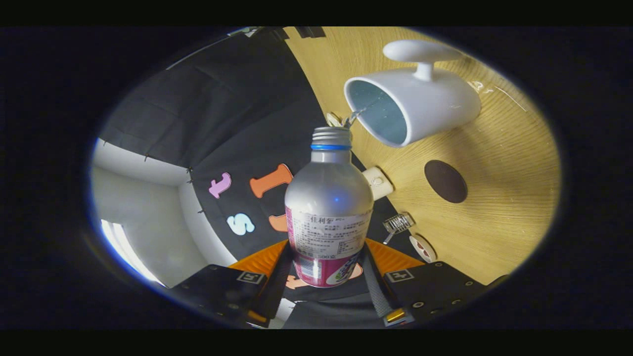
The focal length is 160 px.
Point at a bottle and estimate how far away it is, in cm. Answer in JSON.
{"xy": [328, 192], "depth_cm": 9.1}
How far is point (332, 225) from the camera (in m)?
0.093
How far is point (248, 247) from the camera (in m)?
0.943
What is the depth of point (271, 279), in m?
0.079
